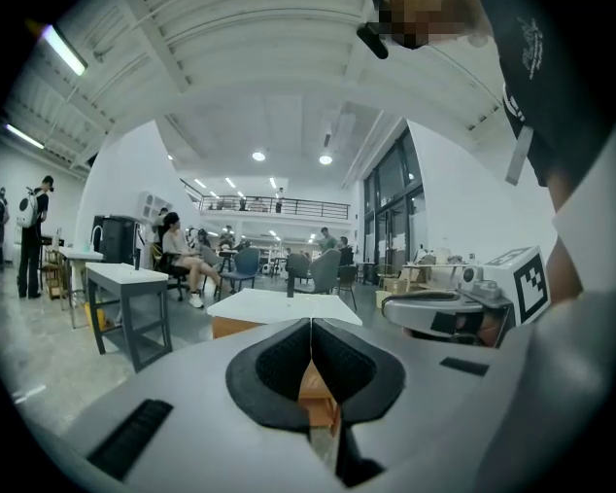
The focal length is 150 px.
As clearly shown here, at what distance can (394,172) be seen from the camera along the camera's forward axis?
3.828 meters

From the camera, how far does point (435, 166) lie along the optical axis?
6.658ft

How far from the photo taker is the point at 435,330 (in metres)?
0.099

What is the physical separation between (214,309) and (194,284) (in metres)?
1.464

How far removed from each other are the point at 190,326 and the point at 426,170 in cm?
436.0

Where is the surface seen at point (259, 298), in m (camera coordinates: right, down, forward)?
(-0.263, 0.282, 0.758)

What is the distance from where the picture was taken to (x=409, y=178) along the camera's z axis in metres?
3.276

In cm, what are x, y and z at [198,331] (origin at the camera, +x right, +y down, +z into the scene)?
(-97.9, 75.9, 103.0)

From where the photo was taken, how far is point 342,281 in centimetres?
207.9

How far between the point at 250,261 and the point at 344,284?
1430mm

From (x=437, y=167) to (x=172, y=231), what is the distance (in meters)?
4.570

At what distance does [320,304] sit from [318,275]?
1.666 feet

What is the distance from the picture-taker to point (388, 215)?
13.619 ft

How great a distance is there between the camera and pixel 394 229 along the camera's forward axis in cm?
391.8

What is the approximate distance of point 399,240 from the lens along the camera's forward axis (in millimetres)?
3619

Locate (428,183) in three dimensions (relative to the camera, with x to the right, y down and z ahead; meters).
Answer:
(2.370, -1.241, 2.256)

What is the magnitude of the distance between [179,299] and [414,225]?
478.1 cm

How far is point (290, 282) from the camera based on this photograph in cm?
83.8
